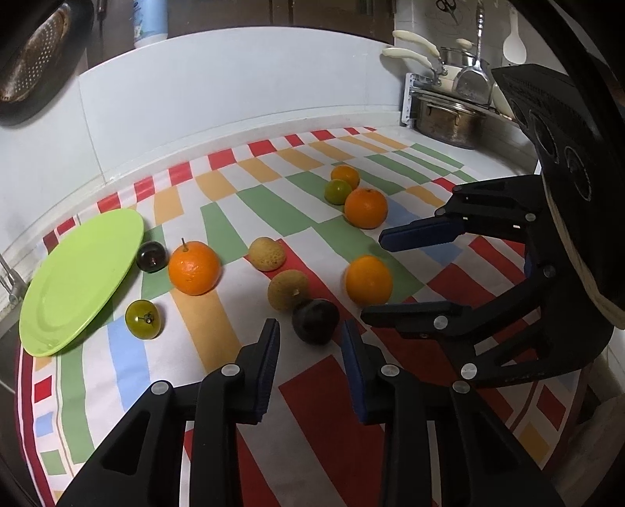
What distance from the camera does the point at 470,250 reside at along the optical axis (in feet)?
0.645

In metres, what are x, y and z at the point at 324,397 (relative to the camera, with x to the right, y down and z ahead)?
(0.008, 0.073, 0.117)

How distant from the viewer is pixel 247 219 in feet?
0.772

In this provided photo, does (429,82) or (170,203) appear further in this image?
(429,82)

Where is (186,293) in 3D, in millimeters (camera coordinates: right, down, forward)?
(-96, 22, 168)

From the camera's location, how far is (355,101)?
464 millimetres

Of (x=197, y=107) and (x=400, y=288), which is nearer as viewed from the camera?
(x=400, y=288)

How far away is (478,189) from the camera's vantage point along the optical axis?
0.127 metres

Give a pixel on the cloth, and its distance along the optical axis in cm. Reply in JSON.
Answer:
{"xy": [327, 421], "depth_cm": 10.7}

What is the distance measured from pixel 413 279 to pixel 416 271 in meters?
0.011

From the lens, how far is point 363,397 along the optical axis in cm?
7.0

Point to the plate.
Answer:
(78, 280)

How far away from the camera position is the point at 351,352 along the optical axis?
9.4 centimetres

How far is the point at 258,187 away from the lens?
0.937 feet

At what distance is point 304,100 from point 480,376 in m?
0.507

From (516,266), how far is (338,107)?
0.471 metres

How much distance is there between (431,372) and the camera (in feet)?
0.399

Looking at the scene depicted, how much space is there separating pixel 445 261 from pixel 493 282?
0.051 meters

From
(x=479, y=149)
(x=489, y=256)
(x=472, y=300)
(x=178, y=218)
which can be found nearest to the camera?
(x=472, y=300)
